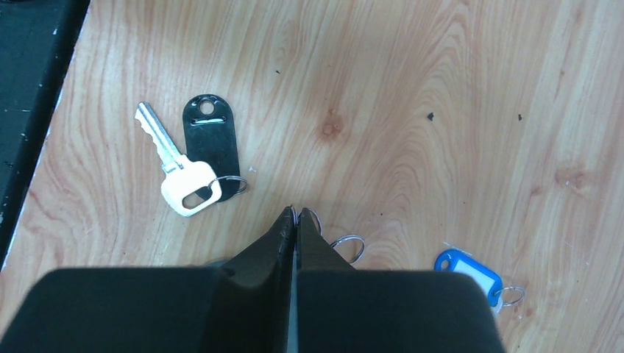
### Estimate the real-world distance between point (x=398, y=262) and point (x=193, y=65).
14.4 cm

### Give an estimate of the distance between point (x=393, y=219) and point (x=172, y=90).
12.7 cm

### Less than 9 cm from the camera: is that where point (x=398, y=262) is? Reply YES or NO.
NO

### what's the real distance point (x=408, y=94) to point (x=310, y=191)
7.5 cm

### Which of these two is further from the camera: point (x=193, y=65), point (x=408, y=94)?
point (x=408, y=94)

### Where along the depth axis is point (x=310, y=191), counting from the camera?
15.8 cm

